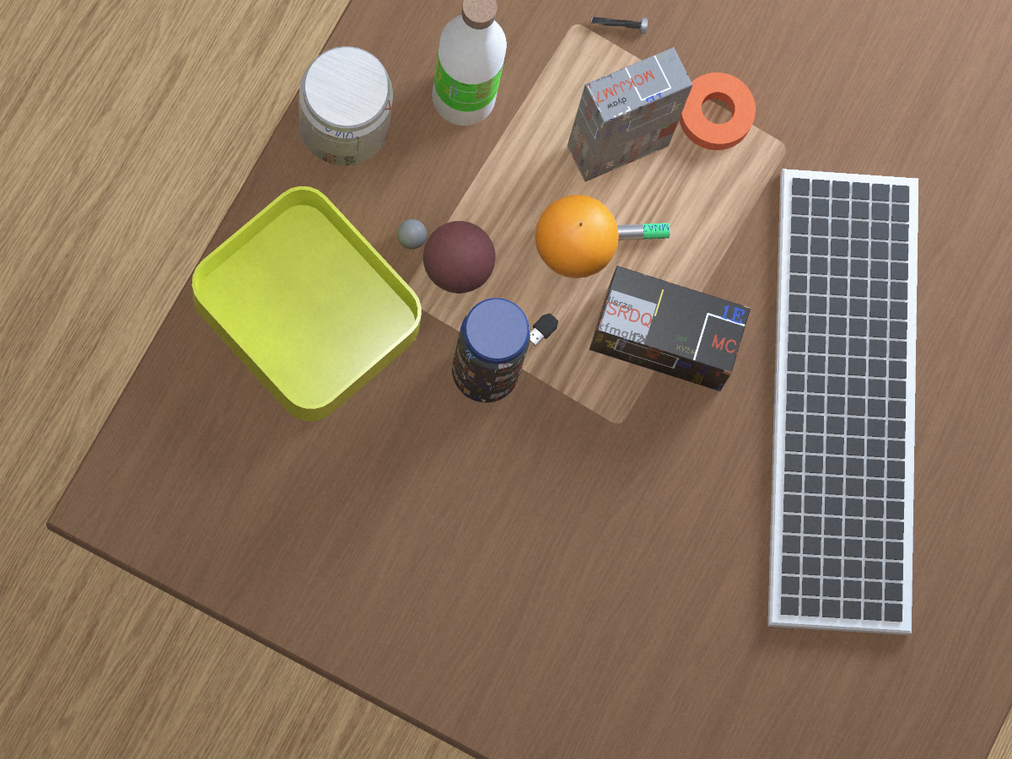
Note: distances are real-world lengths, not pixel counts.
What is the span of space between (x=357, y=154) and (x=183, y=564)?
1.347ft

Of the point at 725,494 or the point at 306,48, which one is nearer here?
the point at 725,494

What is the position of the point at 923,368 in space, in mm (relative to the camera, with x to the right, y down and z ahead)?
(389, -11, 2762)

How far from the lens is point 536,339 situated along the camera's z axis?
8.970 ft

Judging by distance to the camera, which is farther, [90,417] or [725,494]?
[90,417]

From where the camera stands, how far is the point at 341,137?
2.685m

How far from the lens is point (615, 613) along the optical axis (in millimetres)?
2684

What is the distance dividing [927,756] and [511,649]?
38.8 centimetres

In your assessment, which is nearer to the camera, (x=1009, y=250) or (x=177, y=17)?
(x=1009, y=250)

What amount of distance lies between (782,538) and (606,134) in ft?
1.315

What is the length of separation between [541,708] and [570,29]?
2.132ft

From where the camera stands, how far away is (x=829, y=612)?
2.682 metres

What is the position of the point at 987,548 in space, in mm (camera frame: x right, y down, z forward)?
(444, 156, 2725)

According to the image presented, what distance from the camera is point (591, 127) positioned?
266.8 centimetres

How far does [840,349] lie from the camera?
2.743m

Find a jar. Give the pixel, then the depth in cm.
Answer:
(345, 105), 267.2 cm

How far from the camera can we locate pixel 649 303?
2.683 meters

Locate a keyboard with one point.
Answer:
(844,403)

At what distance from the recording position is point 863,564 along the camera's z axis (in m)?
2.698
